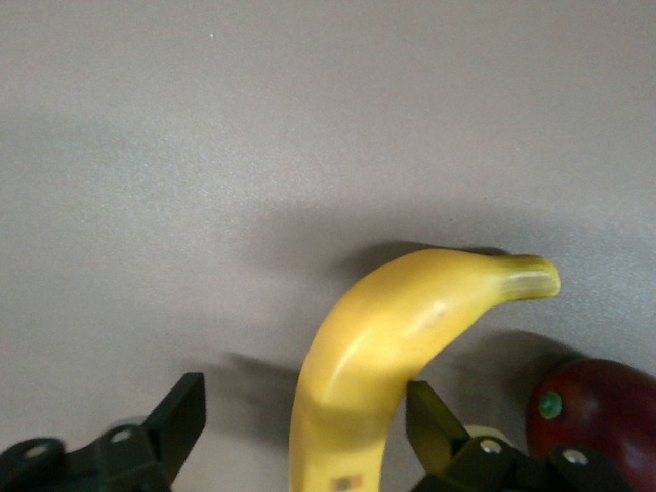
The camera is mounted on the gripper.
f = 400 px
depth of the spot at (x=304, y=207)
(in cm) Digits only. 16.8
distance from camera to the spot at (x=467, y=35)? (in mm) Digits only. 160
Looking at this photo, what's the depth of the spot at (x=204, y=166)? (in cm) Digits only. 16.8
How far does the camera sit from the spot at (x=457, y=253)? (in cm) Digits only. 15.4
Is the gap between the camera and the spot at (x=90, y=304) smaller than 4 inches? no
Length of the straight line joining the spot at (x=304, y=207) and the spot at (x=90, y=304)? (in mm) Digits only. 105
